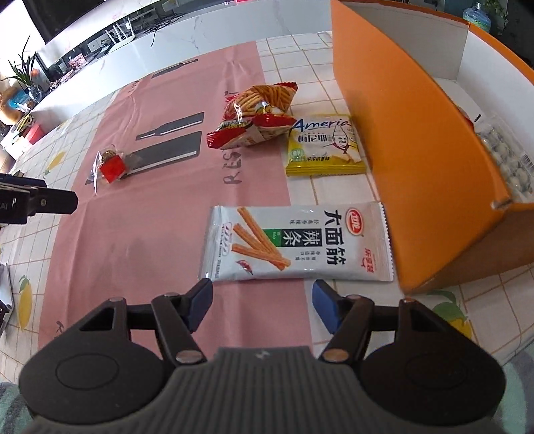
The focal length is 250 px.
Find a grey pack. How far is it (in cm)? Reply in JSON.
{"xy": [300, 243], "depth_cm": 17.3}
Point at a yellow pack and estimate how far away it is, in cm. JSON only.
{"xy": [322, 147], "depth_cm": 20.1}
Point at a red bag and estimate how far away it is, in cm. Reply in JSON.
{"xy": [257, 113], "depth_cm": 19.3}
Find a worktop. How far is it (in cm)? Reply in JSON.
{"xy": [140, 260], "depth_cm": 20.0}
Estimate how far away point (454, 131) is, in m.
0.076
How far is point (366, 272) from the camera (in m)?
0.157
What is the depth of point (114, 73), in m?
1.275
